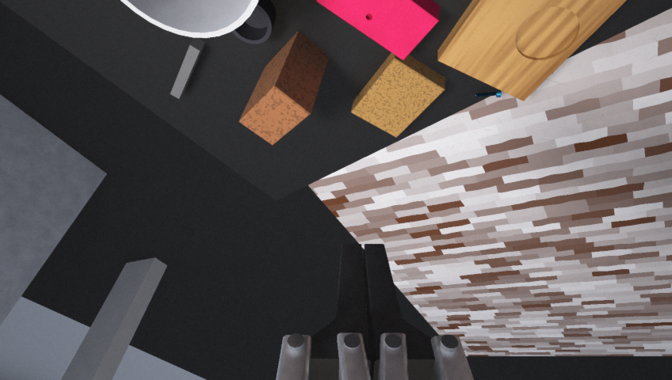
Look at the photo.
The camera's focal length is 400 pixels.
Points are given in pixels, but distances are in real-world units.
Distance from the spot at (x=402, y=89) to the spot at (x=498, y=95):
0.073 m
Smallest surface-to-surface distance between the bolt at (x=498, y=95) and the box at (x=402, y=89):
0.027 m
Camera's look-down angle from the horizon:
38 deg
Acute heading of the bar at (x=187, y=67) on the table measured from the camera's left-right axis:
57 deg
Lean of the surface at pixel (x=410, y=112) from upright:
90 deg
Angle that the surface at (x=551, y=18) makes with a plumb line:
90 deg
